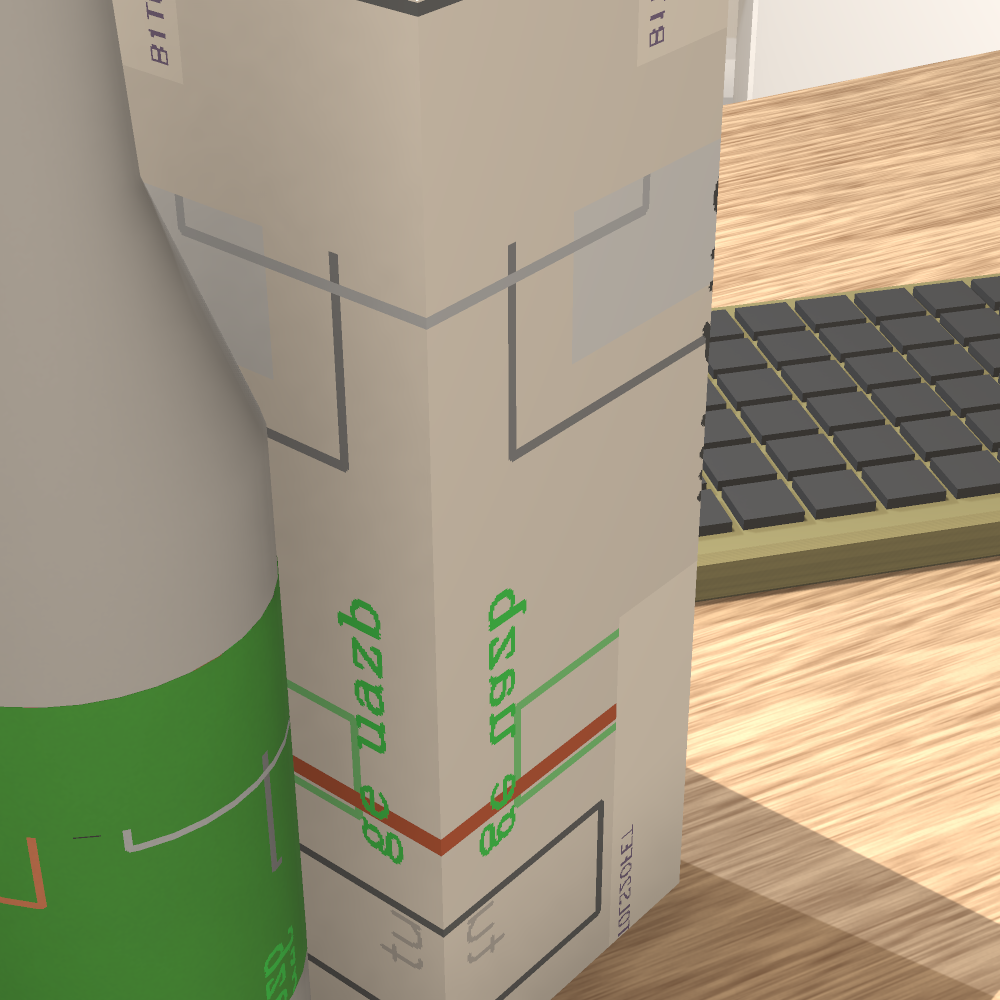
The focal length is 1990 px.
### the spot at <537, 34> or the spot at <566, 639> nearer to camera
Use a full sentence.
Of the two, the spot at <537, 34> and the spot at <566, 639>, the one nearest the camera is the spot at <537, 34>.

### If I drew a straight line from the spot at <1, 821> to the spot at <275, 320>, how long would it be (centimetres)? Use a full sentence.
The segment joining the spot at <1, 821> and the spot at <275, 320> has a length of 8.3 centimeters.

### Where along the depth axis is the spot at <724, 217>, counting from the camera (centimetres)? Use a full sentence.
Looking through the camera, the spot at <724, 217> is about 68.6 centimeters away.

### What distance separates the spot at <1, 821> from the camera (centimetres)? Use a full sentence.
The camera sees the spot at <1, 821> at a depth of 27.9 centimeters.

### how far away is the spot at <325, 30> from the camera in this shot
I need it in centimetres. Use a full sentence.
In camera coordinates, the spot at <325, 30> has a depth of 26.5 centimeters.

### How far into the scene is the spot at <275, 320>, counting from the camera (centimetres)? Use a full sentence.
The z-distance from the camera to the spot at <275, 320> is 29.7 centimeters.

